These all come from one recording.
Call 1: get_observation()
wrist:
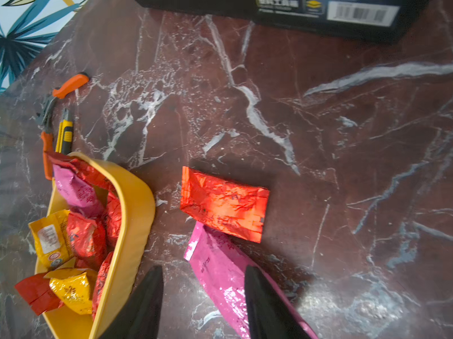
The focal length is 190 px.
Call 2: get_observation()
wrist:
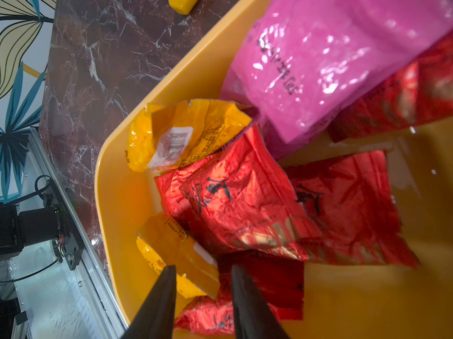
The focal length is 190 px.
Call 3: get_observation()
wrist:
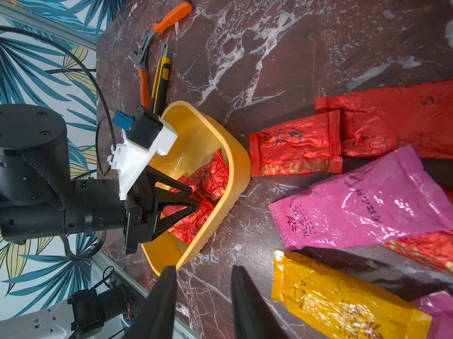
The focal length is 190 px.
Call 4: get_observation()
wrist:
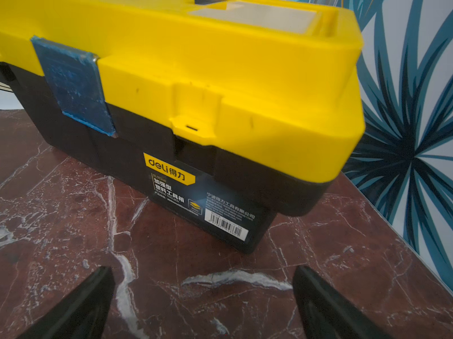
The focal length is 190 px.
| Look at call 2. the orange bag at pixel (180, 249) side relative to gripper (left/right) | left |
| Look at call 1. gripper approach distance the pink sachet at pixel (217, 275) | 6 centimetres |
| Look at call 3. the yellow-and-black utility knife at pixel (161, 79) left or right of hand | left |
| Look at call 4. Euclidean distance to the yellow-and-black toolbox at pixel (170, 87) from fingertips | 9 centimetres |
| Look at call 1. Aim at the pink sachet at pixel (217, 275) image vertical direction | down |
